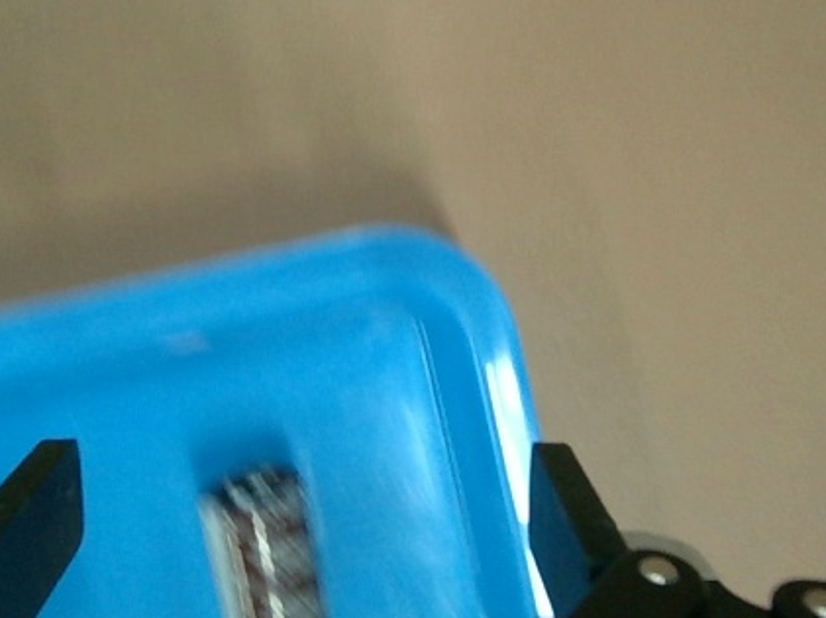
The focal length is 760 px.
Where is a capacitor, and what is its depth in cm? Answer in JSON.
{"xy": [263, 567], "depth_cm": 23.0}
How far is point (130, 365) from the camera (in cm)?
23.1
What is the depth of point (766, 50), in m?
0.24
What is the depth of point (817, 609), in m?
0.09
